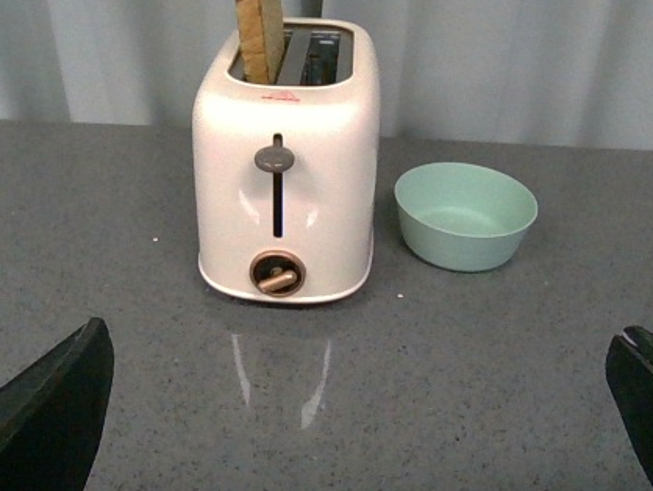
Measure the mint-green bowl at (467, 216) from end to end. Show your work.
Physical size ≈ 11.3 cm
Endpoints: (400, 217), (535, 217)
Apparent size = 535 − 400 = 135 px
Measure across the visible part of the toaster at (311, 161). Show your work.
Physical size ≈ 12.2 cm
Endpoints: (194, 161), (375, 161)
Apparent size = 375 − 194 = 181 px
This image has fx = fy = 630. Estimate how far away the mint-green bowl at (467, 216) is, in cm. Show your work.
Depth = focal length × physical size ÷ apparent size = 630 × 11.3 ÷ 135 = 52.7 cm
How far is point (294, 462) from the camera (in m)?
0.362
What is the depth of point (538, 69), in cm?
69.1
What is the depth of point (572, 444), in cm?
37.5
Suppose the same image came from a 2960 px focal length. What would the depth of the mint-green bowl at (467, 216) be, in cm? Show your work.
Depth = focal length × physical size ÷ apparent size = 2960 × 11.3 ÷ 135 = 247.8 cm
